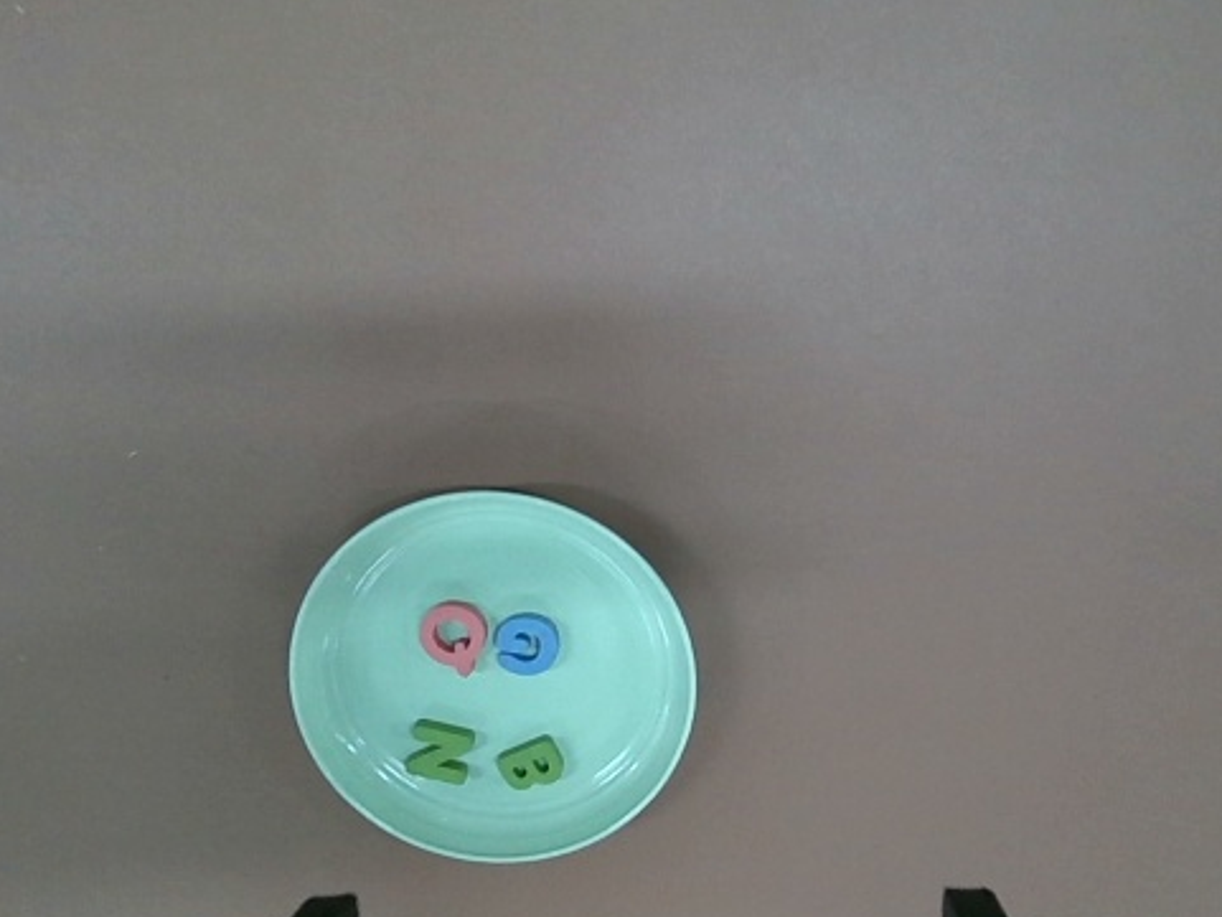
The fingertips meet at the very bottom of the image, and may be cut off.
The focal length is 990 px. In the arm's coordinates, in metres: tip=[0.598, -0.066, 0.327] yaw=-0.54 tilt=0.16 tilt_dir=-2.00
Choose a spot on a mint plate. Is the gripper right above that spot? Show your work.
Mint plate: at (369, 674)
Where the gripper would land: (675, 486)
Offset right in the picture: about -0.158 m
Offset up in the picture: about -0.095 m
Picture right, in the arm's axes = (cos(yaw), sin(yaw)) = (cos(-0.54), sin(-0.54)) = (0.858, -0.514)
Picture up, in the arm's axes = (-sin(yaw), cos(yaw)) = (0.514, 0.858)
Move = offset right * picture right + offset up * picture up = -0.158 * (0.858, -0.514) + (-0.095) * (0.514, 0.858) = (-0.184, 0.000) m
Goal = tip + move = (0.598, -0.066) + (-0.184, 0.000) = (0.414, -0.066) m
Length of the move = sqrt((-0.184)^2 + 0.000^2) = 0.184 m
Lined up (within 0.02 m)? 0.184 >= 0.02, so no
